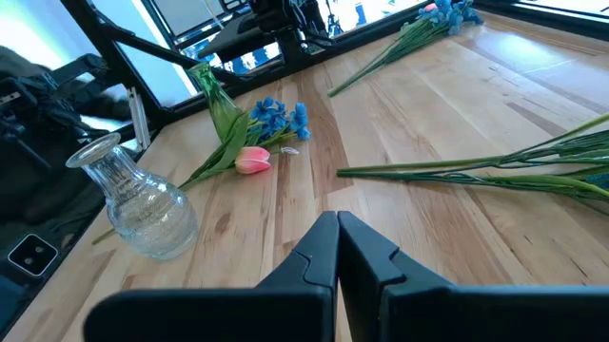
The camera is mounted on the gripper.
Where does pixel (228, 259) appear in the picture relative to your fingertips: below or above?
Below

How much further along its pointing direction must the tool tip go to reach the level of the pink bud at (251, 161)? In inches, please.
Around 11.0 inches

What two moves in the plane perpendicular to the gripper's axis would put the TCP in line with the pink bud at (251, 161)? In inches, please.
3.4 inches to the left, then 2.7 inches down

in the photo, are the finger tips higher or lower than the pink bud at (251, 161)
Lower

